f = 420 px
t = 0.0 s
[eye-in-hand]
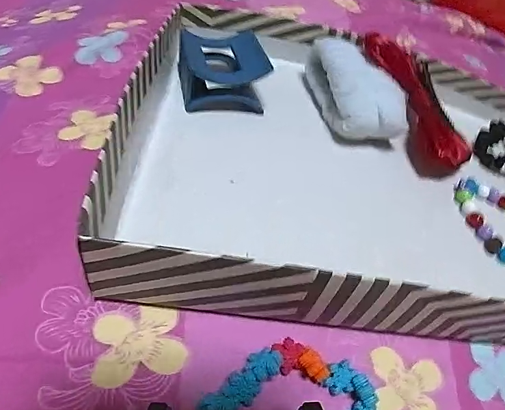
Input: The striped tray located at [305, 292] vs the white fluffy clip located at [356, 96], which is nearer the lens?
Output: the striped tray
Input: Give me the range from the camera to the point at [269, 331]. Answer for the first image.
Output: 6 inches
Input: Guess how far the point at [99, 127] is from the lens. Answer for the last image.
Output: 9 inches
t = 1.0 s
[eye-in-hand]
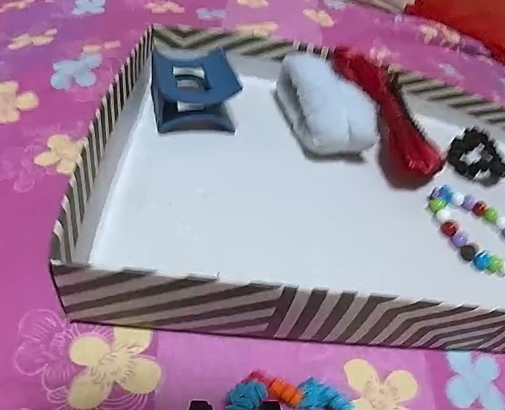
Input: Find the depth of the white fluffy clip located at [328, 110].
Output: 9 inches
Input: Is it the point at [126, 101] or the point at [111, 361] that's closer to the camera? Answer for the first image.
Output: the point at [111, 361]
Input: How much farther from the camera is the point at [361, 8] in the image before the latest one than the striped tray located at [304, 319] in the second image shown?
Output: 12 inches
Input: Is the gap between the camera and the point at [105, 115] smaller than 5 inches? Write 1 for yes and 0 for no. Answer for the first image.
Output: 0
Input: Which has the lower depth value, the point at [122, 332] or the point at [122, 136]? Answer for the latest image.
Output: the point at [122, 332]
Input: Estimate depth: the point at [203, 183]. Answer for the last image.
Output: 9 inches
